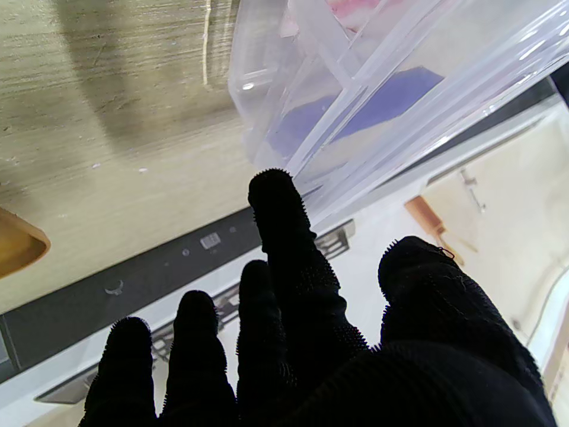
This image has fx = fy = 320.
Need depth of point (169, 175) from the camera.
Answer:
25.2 cm
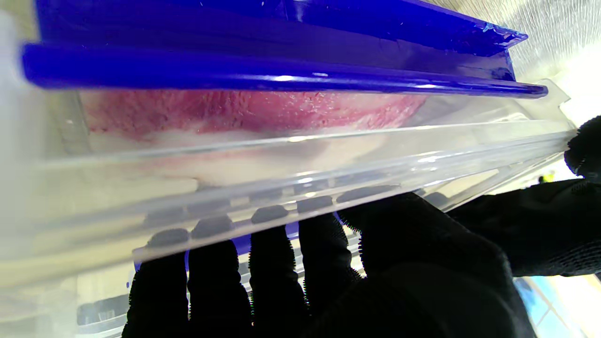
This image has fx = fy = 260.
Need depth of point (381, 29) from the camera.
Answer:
9.2 cm
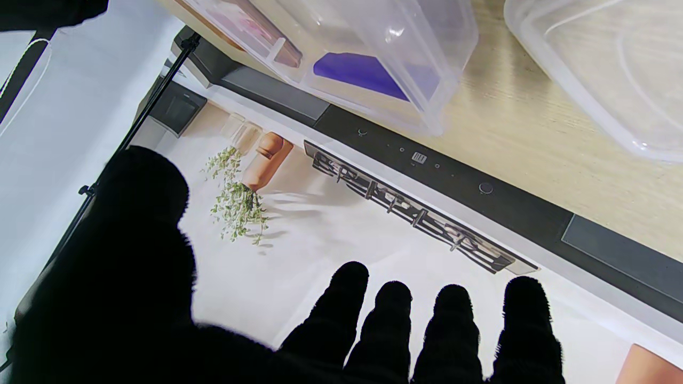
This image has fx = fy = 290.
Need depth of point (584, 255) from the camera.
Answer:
39.5 cm
